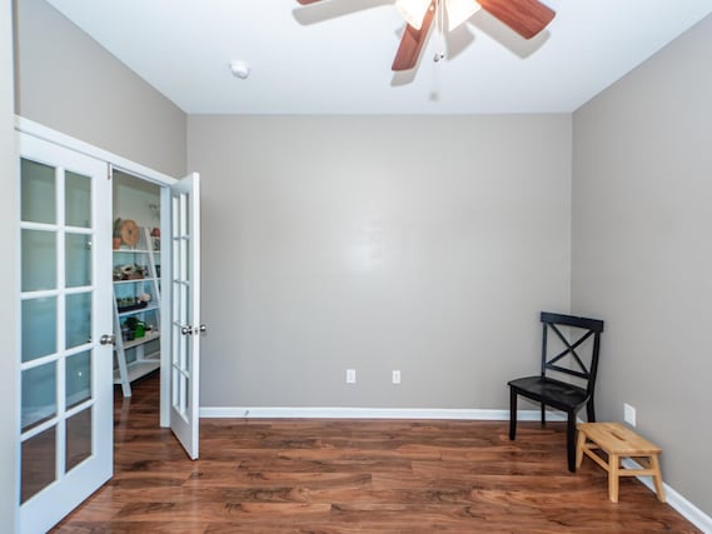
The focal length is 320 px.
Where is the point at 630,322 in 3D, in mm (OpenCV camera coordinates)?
(1846, 371, 2080)

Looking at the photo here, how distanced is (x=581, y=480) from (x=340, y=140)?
120 inches

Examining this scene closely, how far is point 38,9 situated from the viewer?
5.37 feet

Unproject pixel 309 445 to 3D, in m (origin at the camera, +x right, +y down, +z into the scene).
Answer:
(-0.34, 1.35, 2.46)

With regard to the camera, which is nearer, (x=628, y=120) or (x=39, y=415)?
(x=39, y=415)

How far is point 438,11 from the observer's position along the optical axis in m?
1.55

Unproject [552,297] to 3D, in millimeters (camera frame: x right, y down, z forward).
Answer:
(1722, 263, 2738)

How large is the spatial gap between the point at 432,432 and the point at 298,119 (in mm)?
2881

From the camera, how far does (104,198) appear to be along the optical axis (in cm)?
206

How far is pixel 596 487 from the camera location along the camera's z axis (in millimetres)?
1923

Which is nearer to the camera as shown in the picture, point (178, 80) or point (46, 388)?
point (46, 388)

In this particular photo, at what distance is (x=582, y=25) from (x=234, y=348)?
3296 millimetres

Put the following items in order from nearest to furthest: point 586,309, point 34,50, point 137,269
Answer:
1. point 34,50
2. point 586,309
3. point 137,269

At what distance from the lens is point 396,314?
2846 millimetres

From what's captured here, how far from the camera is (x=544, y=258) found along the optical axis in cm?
274

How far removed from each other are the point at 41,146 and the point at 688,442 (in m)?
3.72

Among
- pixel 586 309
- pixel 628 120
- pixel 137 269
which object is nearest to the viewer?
pixel 628 120

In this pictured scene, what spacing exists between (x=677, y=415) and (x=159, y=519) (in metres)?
2.93

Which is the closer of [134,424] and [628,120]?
[628,120]

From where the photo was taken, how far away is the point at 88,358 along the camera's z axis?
6.51 ft

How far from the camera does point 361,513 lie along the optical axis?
5.91 ft

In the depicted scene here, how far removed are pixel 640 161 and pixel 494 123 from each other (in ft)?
3.71

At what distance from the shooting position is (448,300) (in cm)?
281
